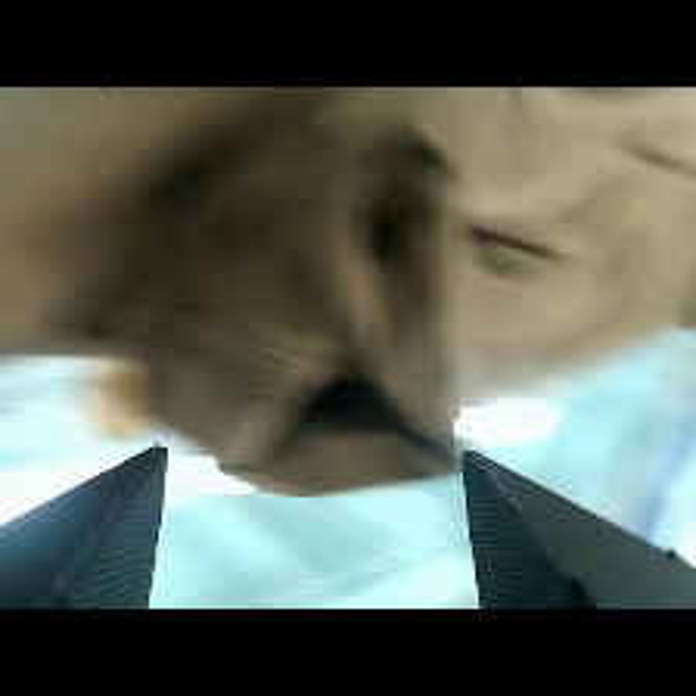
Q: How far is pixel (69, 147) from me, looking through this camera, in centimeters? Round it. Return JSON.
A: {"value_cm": 20}
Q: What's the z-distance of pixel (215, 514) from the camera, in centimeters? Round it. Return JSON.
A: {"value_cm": 30}
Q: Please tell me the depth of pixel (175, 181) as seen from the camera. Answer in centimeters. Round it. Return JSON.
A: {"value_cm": 23}
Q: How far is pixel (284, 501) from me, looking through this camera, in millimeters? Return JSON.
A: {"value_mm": 327}
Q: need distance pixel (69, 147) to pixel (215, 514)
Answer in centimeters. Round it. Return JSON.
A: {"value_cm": 16}
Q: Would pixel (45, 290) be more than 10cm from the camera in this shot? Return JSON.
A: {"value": true}
